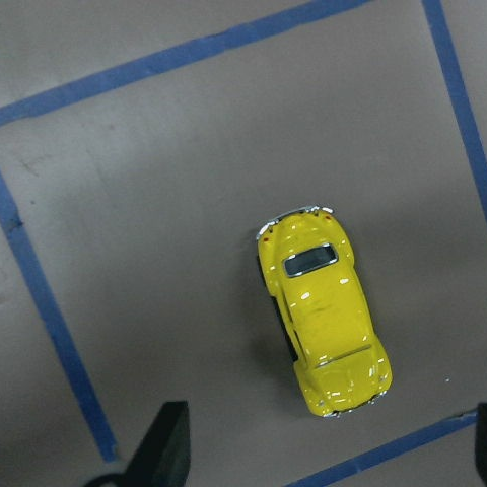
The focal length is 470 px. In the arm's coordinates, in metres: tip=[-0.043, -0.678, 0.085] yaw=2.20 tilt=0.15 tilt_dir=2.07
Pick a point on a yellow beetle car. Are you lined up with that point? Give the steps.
Yellow beetle car: at (342, 367)
Spot straight below the gripper: (299, 352)
Gap right in the picture ≈ 0.020 m
Gap up in the picture ≈ -0.008 m
Picture right, in the arm's axes = (cos(yaw), sin(yaw)) = (cos(2.20), sin(2.20)) = (-0.589, 0.808)
Picture up, in the arm's axes = (-sin(yaw), cos(yaw)) = (-0.808, -0.589)
Move = gap right × picture right + gap up × picture up = 0.020 × (-0.589, 0.808) + (-0.008) × (-0.808, -0.589) = (-0.005, 0.021) m
New position = tip + move = (-0.043, -0.678) + (-0.005, 0.021) = (-0.048, -0.657) m
Distance to move = √((-0.005)² + 0.021²) = 0.022 m
Lined up (within 0.02 m)? 0.022 ≥ 0.02, so no
